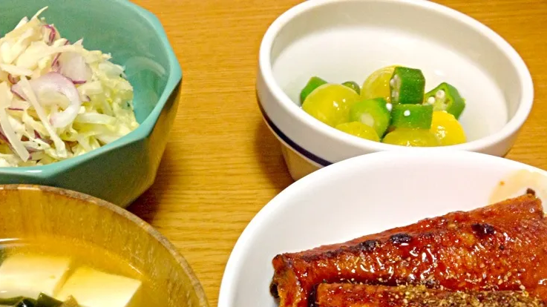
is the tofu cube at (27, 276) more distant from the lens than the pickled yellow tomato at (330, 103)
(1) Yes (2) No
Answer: 2
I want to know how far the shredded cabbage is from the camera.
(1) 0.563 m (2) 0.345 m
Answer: 2
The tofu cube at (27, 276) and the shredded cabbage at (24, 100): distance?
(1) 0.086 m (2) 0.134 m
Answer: 1
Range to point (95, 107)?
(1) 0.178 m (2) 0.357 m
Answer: 2
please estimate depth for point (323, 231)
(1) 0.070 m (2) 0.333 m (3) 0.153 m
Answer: 2
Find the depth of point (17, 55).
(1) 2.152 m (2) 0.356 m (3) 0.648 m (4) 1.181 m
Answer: 2
